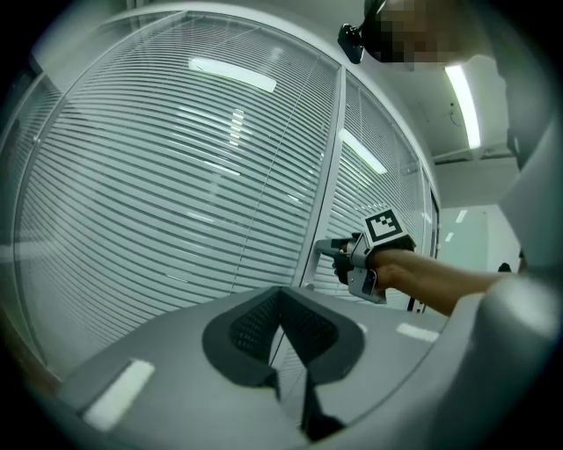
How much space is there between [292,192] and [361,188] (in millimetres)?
308

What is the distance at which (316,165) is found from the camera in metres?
0.373

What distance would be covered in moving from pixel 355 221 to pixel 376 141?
0.487m

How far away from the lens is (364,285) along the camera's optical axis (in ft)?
0.619

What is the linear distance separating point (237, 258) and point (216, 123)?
335mm

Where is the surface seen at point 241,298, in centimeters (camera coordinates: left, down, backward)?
(2.7, 5.0, -8.0)

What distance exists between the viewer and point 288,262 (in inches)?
13.10

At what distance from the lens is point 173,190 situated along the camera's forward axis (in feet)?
0.763

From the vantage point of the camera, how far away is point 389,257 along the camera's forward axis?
0.170 meters

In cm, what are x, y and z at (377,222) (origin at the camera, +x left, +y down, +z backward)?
(-16.4, -0.2, -19.9)

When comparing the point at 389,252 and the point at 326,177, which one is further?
the point at 326,177

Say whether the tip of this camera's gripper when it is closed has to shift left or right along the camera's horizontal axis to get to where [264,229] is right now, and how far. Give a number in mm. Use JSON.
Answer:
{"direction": "left", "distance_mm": 50}

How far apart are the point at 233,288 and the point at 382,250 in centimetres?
30.7

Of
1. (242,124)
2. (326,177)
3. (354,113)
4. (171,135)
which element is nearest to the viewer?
(171,135)

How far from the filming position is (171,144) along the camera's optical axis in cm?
22.4

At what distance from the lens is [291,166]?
1.124ft

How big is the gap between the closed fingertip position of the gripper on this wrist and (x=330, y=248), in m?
0.188

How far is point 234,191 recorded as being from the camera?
0.936 ft

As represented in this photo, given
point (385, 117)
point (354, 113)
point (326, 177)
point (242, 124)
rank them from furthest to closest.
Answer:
point (385, 117)
point (354, 113)
point (326, 177)
point (242, 124)

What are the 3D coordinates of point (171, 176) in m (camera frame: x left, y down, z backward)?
(0.240, -0.104, -0.229)

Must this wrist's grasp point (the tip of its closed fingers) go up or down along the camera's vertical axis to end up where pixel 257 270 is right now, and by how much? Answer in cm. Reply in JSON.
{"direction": "down", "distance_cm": 5.6}

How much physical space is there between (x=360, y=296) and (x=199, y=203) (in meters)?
0.354

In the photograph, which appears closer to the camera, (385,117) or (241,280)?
(241,280)

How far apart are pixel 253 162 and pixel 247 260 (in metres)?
0.236

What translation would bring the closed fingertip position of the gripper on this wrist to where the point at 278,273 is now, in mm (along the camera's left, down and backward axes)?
(17, 72, -212)

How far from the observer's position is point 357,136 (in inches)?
18.62

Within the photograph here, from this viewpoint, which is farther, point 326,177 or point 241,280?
point 326,177
